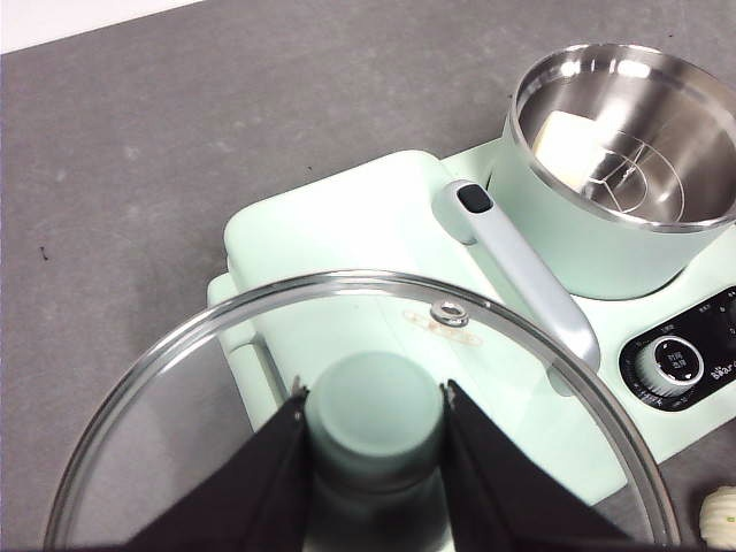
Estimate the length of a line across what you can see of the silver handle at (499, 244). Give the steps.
Physical size: about 12.8 cm
Edge pixels: (444, 188), (598, 344)
Size in pixels = sqrt((598 - 444)^2 + (344 - 188)^2) = 219 px
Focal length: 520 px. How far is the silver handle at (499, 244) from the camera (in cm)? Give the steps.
Depth = focal length * physical size / size in pixels = 520 * 12.8 / 219 = 30.4 cm
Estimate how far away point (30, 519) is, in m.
0.33
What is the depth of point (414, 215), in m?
0.35
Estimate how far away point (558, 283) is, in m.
0.28
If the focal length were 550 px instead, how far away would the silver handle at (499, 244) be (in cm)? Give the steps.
Depth = focal length * physical size / size in pixels = 550 * 12.8 / 219 = 32.1 cm
